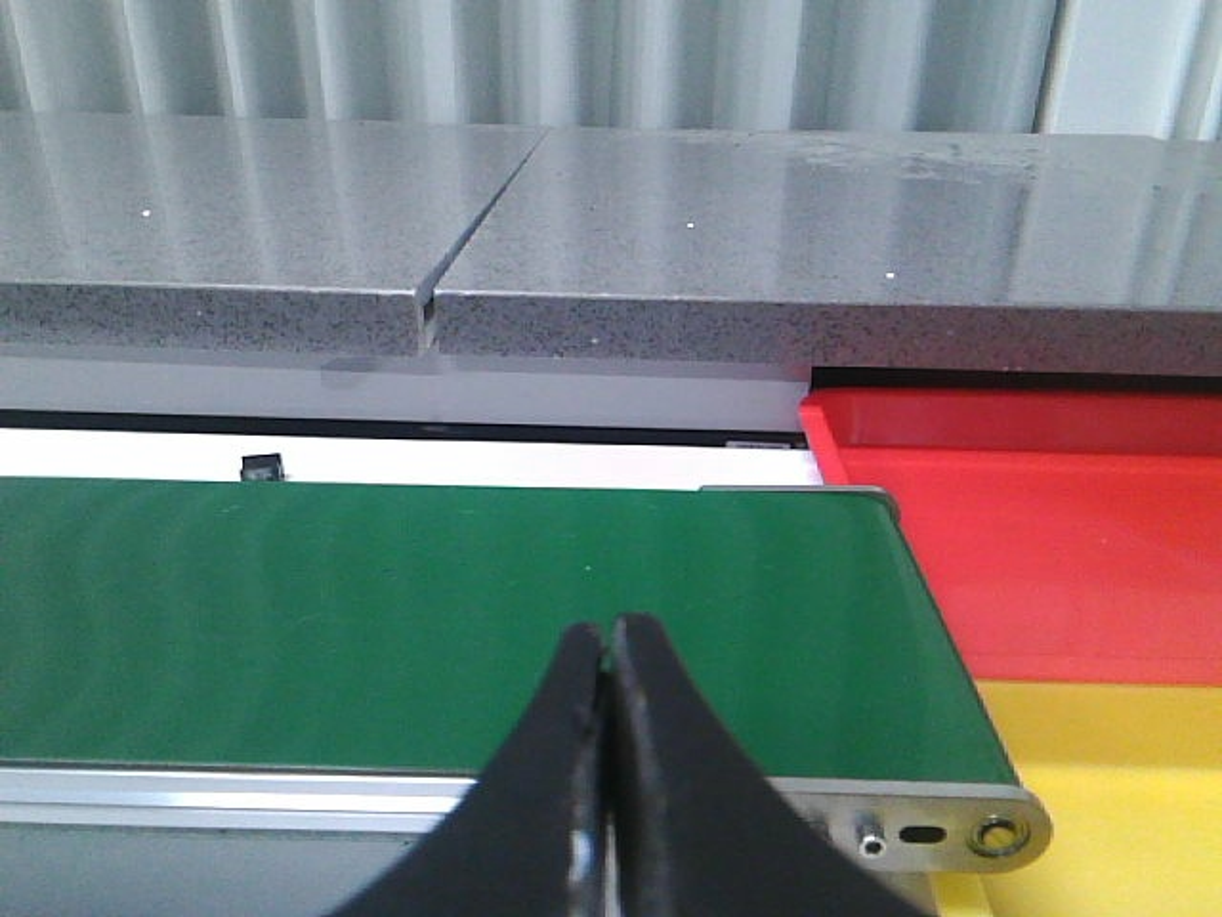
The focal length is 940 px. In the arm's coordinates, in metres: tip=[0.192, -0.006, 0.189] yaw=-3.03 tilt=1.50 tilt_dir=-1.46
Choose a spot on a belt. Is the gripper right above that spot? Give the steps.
Belt: at (440, 612)
Going straight down, the gripper lands: below the picture
Error right in the picture: about -0.061 m
Error up in the picture: about 0.164 m
Picture right, in the arm's axes = (cos(yaw), sin(yaw)) = (cos(-3.03), sin(-3.03)) = (-0.994, -0.111)
Picture up, in the arm's axes = (-sin(yaw), cos(yaw)) = (0.111, -0.994)
Move = error right * picture right + error up * picture up = -0.061 * (-0.994, -0.111) + 0.164 * (0.111, -0.994) = (0.079, -0.156) m
New position = tip + move = (0.192, -0.006) + (0.079, -0.156) = (0.271, -0.162) m
Distance to move = sqrt(0.079^2 + (-0.156)^2) = 0.175 m
Lined up (within 0.02 m)? 0.175 >= 0.02, so no
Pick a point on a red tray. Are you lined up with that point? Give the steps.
Red tray: at (1030, 524)
Going straight down, the gripper lands: below the picture
Error right in the picture: about 0.207 m
Error up in the picture: about 0.332 m
Picture right, in the arm's axes = (cos(yaw), sin(yaw)) = (cos(-3.03), sin(-3.03)) = (-0.994, -0.111)
Picture up, in the arm's axes = (-sin(yaw), cos(yaw)) = (0.111, -0.994)
Move = error right * picture right + error up * picture up = 0.207 * (-0.994, -0.111) + 0.332 * (0.111, -0.994) = (-0.169, -0.353) m
New position = tip + move = (0.192, -0.006) + (-0.169, -0.353) = (0.023, -0.359) m
Distance to move = sqrt((-0.169)^2 + (-0.353)^2) = 0.391 m
Lined up (within 0.02 m)? 0.391 >= 0.02, so no
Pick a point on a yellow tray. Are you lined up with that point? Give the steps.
Yellow tray: at (1127, 774)
Going straight down, the gripper lands: below the picture
Error right in the picture: about 0.173 m
Error up in the picture: about 0.162 m
Picture right, in the arm's axes = (cos(yaw), sin(yaw)) = (cos(-3.03), sin(-3.03)) = (-0.994, -0.111)
Picture up, in the arm's axes = (-sin(yaw), cos(yaw)) = (0.111, -0.994)
Move = error right * picture right + error up * picture up = 0.173 * (-0.994, -0.111) + 0.162 * (0.111, -0.994) = (-0.154, -0.180) m
New position = tip + move = (0.192, -0.006) + (-0.154, -0.180) = (0.038, -0.186) m
Distance to move = sqrt((-0.154)^2 + (-0.180)^2) = 0.237 m
Lined up (within 0.02 m)? 0.237 >= 0.02, so no
